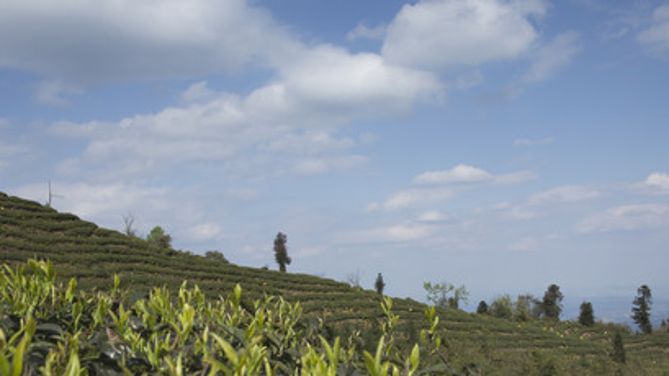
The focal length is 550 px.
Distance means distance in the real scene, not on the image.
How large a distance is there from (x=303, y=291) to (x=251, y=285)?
10.0 feet

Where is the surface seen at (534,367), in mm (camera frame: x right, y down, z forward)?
(6793, 6112, 17903)

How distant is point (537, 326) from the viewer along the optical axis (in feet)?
105

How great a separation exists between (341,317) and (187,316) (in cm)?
2484

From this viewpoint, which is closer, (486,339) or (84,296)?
(84,296)

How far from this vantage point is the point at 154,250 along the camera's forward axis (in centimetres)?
3091

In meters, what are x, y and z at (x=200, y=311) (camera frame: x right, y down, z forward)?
(-0.55, 0.52, 2.32)

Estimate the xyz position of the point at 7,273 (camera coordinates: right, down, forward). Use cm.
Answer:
(-150, 40, 266)

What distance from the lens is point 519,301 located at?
4614 centimetres

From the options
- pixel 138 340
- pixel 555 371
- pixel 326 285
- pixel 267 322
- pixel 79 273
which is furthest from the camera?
pixel 326 285

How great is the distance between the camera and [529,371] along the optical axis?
17.6 meters

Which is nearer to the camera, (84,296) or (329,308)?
(84,296)

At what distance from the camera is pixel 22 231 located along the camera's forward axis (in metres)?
28.2

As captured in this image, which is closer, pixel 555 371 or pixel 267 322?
pixel 267 322

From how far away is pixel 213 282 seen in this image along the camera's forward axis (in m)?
28.1

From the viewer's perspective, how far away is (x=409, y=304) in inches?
1208

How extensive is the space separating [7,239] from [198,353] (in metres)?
28.9

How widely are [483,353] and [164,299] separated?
1926cm

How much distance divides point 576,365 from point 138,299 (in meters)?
20.7

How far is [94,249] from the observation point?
93.3ft

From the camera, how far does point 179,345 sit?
1.77 metres

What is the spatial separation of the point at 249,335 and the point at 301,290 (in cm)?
2910

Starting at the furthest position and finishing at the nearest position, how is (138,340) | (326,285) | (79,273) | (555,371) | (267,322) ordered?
(326,285) → (79,273) → (555,371) → (267,322) → (138,340)
